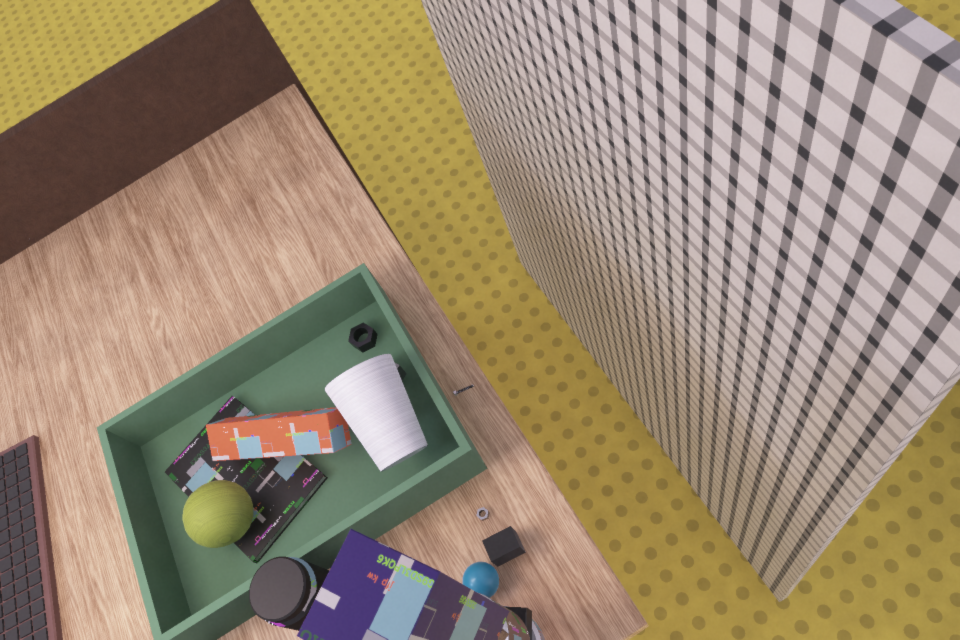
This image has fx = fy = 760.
Find the real distance, not the image one, between the nut at (367, 341) and point (31, 466).
Going straight from the nut at (367, 341) to point (31, 466) covers 50.2 cm.

Which is closer: the nut at (367, 341), the cup at (378, 410)?
Of the nut at (367, 341) and the cup at (378, 410), nearest the camera position is the cup.

Checking: how far is point (591, 521) from my camera right now?
The camera sees point (591, 521) at a depth of 172.2 cm.

